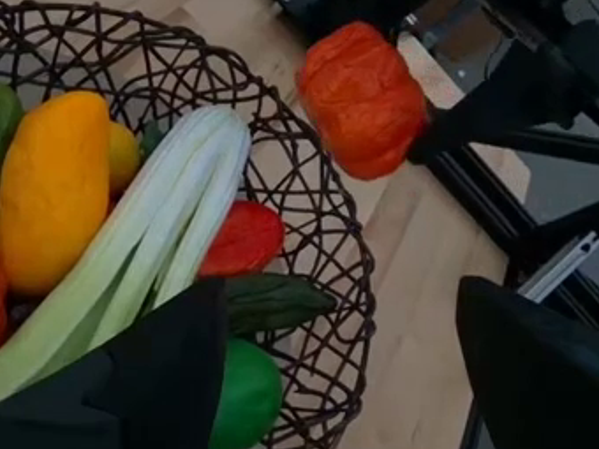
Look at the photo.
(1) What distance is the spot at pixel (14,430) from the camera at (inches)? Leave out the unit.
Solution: 1.6
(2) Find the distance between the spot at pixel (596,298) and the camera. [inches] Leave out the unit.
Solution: 30.9
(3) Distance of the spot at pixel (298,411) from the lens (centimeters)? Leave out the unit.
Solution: 38.6
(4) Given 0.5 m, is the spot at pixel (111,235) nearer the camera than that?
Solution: yes
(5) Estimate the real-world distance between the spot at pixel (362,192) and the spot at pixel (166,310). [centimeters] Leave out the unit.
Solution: 52.1
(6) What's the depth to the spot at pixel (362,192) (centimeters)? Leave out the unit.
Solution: 60.1
